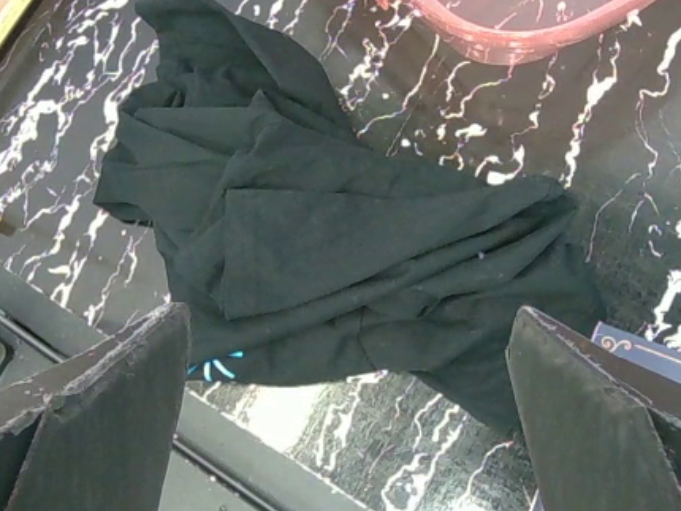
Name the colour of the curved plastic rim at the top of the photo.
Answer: Pink
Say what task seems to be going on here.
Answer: The gripper seems to be about to pick up or fold a piece of clothing.
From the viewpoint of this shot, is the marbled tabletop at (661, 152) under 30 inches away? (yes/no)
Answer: Yes
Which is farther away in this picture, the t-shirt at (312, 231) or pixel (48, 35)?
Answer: pixel (48, 35)
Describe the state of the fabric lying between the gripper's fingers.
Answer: It is crumpled and unfolded, lying in a loose heap.
